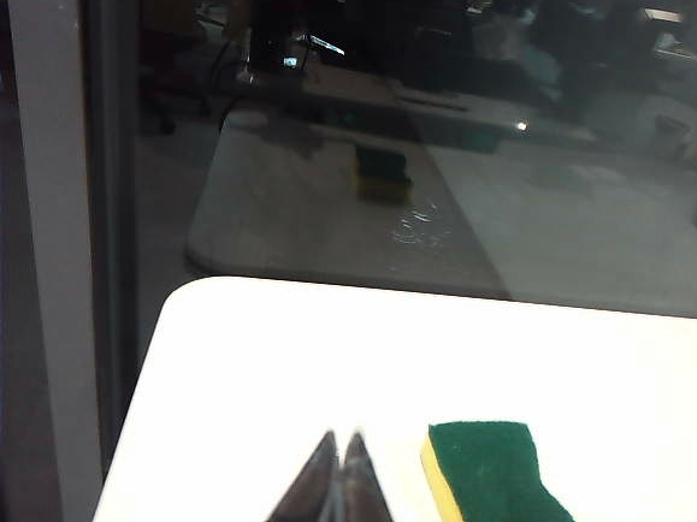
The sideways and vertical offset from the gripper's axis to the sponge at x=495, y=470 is 65 millimeters right and 194 millimeters down.
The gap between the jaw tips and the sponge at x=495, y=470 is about 252 millimeters.
